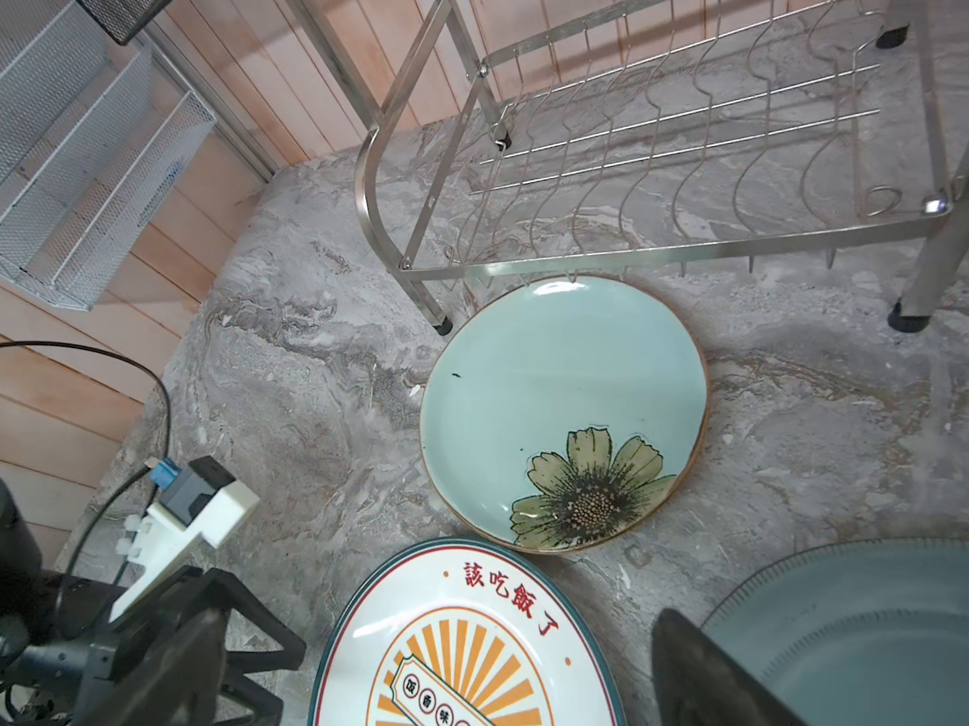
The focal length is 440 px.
Where does the grey-blue plate seen at (x=921, y=644) sit laterally compared with the fingertips? -> right: 0.205 m
fingertips to the grey-blue plate seen at (x=921, y=644), forward component along the gripper's axis only? -> approximately 0.061 m
In the end effector's frame, where vertically is the grey-blue plate seen at (x=921, y=644) compared with the gripper's line of pointing? -> down: 0.088 m
